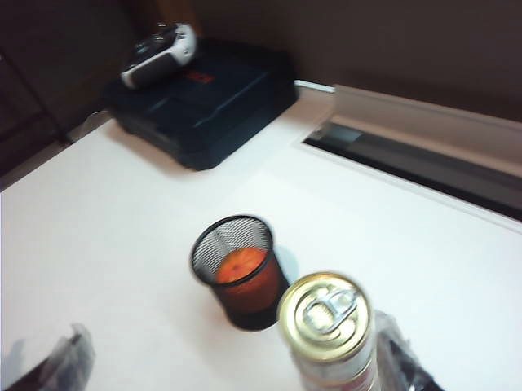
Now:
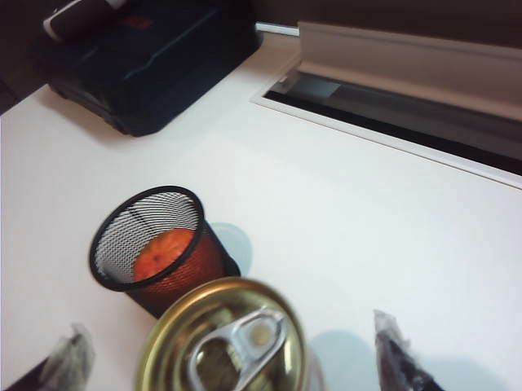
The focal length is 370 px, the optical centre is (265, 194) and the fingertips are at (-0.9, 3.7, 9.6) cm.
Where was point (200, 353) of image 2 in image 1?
[310, 308]
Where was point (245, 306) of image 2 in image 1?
[333, 286]
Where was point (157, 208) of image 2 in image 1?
[235, 231]
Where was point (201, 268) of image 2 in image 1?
[268, 277]
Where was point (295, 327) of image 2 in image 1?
[364, 297]
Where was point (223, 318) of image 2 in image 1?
[322, 292]
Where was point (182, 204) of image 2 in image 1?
[255, 229]
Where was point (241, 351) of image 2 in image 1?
[335, 308]
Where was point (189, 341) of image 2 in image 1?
[302, 303]
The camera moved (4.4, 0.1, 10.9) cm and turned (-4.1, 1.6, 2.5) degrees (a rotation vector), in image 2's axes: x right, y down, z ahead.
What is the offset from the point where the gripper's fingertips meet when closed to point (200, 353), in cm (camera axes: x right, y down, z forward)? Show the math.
In image 1: (310, 308)
Lens distortion: small
Corrected for the turn = (310, 308) rotated by (4.1, -1.6, -2.5) degrees = (303, 278)
Parallax in x = 303 - 200 = 103 px
Pixels from centre = 303 - 265 = 38 px
Depth = (focal length · move right - pixels from centre · move ahead) / parallax = (370 · 4.4 - 38 · 10.9) / 103 = (1628 - 414.2) / 103 = 1213.8 / 103 = 11.8 cm
Right of the camera = (x - centre x) · depth / focal length = (200 - 265) · 11.8 / 370 = -2.1 cm
Down from the camera = (y - centre y) · depth / focal length = (353 - 194) · 11.8 / 370 = 5.1 cm
Offset = (right, down, depth) - fingertips = (-2.1, 5.1, 11.8) - (-0.9, 3.7, 9.6) = (-1.2, 1.4, 2.2) cm
If I closed now, would that point be between the fingertips? no
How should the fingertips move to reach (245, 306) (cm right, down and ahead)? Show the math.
In image 1: (333, 286)
Lens distortion: small
Corrected for the turn = (333, 286) rotated by (4.1, -1.6, -2.5) degrees = (325, 255)
Parallax in x = 325 - 245 = 80 px
Pixels from centre = 325 - 265 = 60 px
Depth = (focal length · move right - pixels from centre · move ahead) / parallax = (370 · 4.4 - 60 · 10.9) / 80 = (1628 - 654) / 80 = 974 / 80 = 12.2 cm
Right of the camera = (x - centre x) · depth / focal length = (245 - 265) · 12.2 / 370 = -0.7 cm
Down from the camera = (y - centre y) · depth / focal length = (306 - 194) · 12.2 / 370 = 3.7 cm
Offset = (right, down, depth) - fingertips = (-0.7, 3.7, 12.2) - (-0.9, 3.7, 9.6) = (0.2, 0.0, 2.6) cm
If I closed now, would that point be between the fingertips? no
